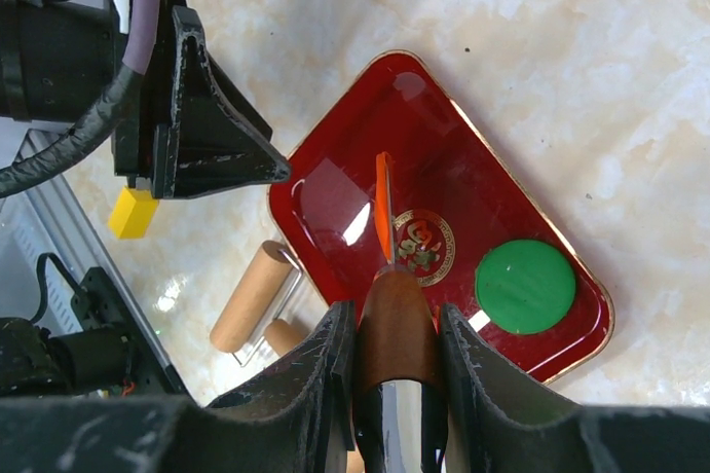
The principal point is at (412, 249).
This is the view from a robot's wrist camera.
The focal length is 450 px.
(1) With the camera at the origin and axes x right, y down, z forward, what are the coordinates of the green disc in mm?
Solution: (71, 17, 280)
